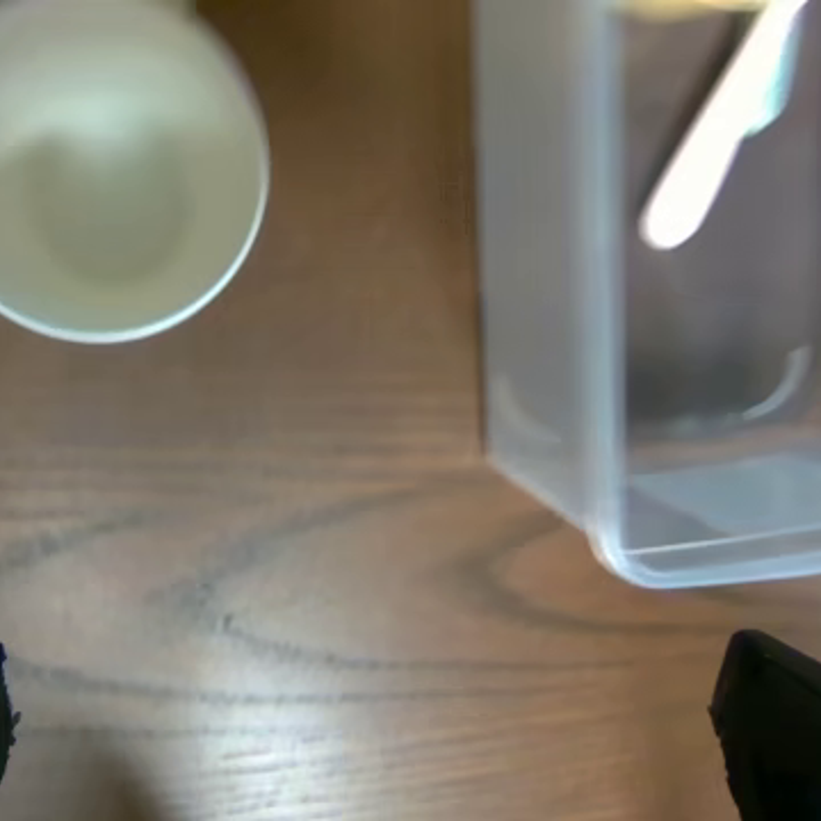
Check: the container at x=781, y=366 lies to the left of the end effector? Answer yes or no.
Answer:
No.
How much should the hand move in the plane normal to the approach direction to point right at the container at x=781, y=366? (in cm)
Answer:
Right: 19.1 cm / down: 5.2 cm.
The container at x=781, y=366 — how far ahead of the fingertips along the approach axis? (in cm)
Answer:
22.9 cm.
